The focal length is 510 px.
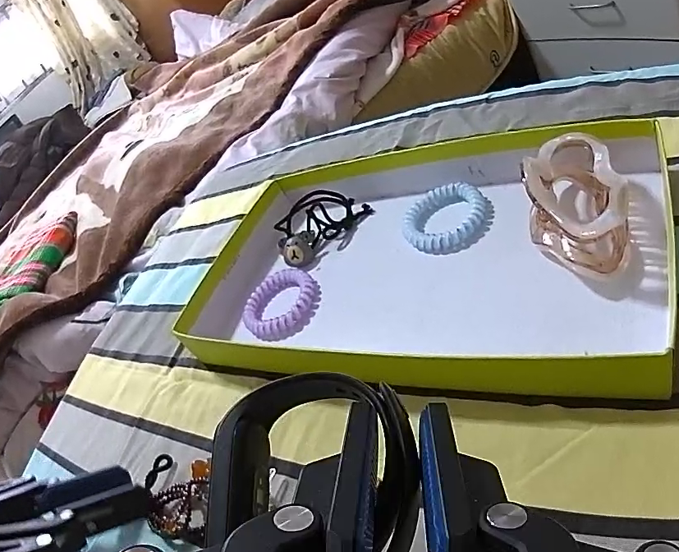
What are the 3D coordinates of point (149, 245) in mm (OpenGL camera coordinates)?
(-278, 46, -702)

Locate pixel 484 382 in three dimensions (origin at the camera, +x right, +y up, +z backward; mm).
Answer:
(58, -43, -196)

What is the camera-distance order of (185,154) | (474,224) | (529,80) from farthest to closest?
1. (529,80)
2. (185,154)
3. (474,224)

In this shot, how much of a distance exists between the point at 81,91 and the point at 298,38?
202.1 cm

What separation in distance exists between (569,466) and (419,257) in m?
0.153

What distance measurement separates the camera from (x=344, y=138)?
1.515ft

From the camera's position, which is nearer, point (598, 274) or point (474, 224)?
point (598, 274)

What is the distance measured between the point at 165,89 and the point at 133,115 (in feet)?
0.883

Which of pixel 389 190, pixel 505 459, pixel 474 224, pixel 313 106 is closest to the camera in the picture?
pixel 505 459

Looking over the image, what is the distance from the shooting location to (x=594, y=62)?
89.6 centimetres

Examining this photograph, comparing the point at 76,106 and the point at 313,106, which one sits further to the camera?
the point at 76,106

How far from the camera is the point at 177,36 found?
1972 mm

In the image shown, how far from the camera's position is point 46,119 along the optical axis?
226.7cm

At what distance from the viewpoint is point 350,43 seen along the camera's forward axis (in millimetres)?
862

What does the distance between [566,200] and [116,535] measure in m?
0.311

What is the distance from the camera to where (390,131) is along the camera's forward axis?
0.424 metres

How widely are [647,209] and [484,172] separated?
10.6 centimetres

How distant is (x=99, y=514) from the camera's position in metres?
0.208

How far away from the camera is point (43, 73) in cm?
233.1

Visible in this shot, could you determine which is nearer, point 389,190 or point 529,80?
point 389,190

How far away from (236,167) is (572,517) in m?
0.503

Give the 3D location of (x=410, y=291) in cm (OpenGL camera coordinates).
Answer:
(3.9, -0.8, -27.2)

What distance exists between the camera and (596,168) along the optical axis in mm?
217
